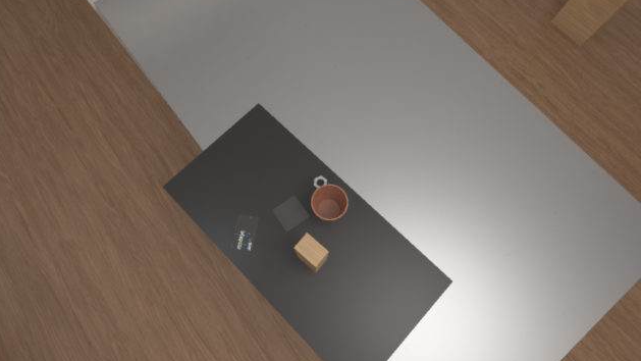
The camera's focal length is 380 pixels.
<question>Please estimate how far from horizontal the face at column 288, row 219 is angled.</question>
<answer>0°</answer>
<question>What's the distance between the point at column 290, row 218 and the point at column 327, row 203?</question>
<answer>10 cm</answer>
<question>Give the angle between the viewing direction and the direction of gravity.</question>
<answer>17°</answer>
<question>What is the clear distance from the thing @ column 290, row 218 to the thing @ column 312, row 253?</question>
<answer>5 cm</answer>
